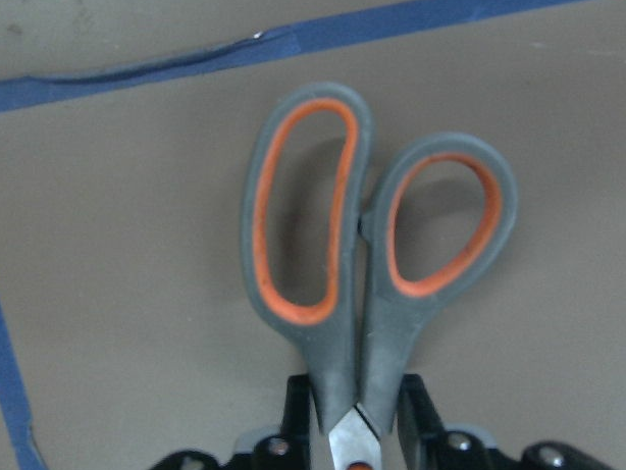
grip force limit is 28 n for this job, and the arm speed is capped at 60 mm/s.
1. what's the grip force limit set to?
28 n
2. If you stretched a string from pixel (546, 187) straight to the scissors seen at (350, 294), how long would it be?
8 centimeters
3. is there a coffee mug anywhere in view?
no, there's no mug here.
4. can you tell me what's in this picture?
a pair of scissors with grey and orange handles sits between black gripper fingers, over a greyish surface marked with blue tape.
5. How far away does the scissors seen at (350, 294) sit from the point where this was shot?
15 centimeters
